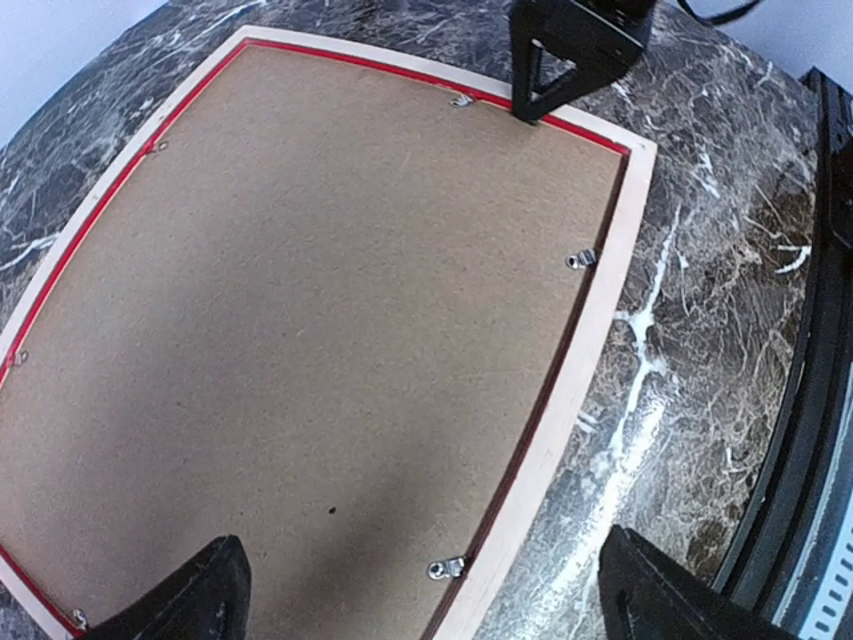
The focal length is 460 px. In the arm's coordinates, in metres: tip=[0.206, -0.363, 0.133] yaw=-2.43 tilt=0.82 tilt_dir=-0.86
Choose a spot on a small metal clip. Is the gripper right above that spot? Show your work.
Small metal clip: at (451, 567)
Spot straight below the gripper: (425, 534)
Error right in the picture ≈ 0.012 m
Error up in the picture ≈ -0.017 m
Picture right, in the arm's axes = (cos(yaw), sin(yaw)) = (cos(-2.43), sin(-2.43)) = (-0.757, -0.653)
Picture up, in the arm's axes = (-sin(yaw), cos(yaw)) = (0.653, -0.757)
Move = error right × picture right + error up × picture up = 0.012 × (-0.757, -0.653) + (-0.017) × (0.653, -0.757) = (-0.020, 0.005) m
New position = tip + move = (0.206, -0.363) + (-0.020, 0.005) = (0.186, -0.358) m
Length of the move = √((-0.020)² + 0.005²) = 0.021 m
Lined up (within 0.02 m)? 0.021 ≥ 0.02, so no
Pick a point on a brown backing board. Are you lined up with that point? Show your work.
Brown backing board: at (307, 320)
Spot straight below the gripper: (425, 534)
Error right in the picture ≈ -0.060 m
Error up in the picture ≈ 0.107 m
Picture right, in the arm's axes = (cos(yaw), sin(yaw)) = (cos(-2.43), sin(-2.43)) = (-0.757, -0.653)
Picture up, in the arm's axes = (-sin(yaw), cos(yaw)) = (0.653, -0.757)
Move = error right × picture right + error up × picture up = -0.060 × (-0.757, -0.653) + 0.107 × (0.653, -0.757) = (0.115, -0.042) m
New position = tip + move = (0.206, -0.363) + (0.115, -0.042) = (0.321, -0.405) m
Length of the move = √(0.115² + (-0.042)²) = 0.122 m
Lined up (within 0.02 m)? 0.122 ≥ 0.02, so no
